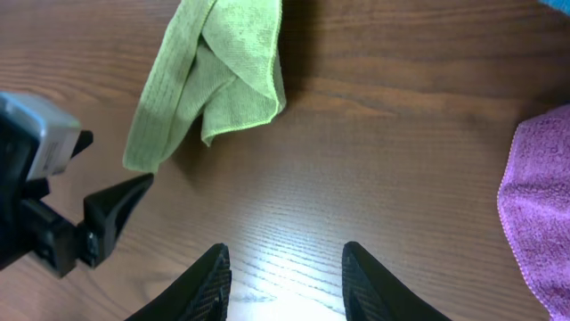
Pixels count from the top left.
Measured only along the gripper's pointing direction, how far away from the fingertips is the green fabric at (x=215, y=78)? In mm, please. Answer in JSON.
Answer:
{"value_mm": 220}
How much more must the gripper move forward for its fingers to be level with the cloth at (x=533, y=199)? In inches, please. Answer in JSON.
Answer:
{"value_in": 3.5}
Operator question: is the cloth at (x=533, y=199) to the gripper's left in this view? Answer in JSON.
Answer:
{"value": false}
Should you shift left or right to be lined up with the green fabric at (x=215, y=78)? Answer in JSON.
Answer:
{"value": "left"}
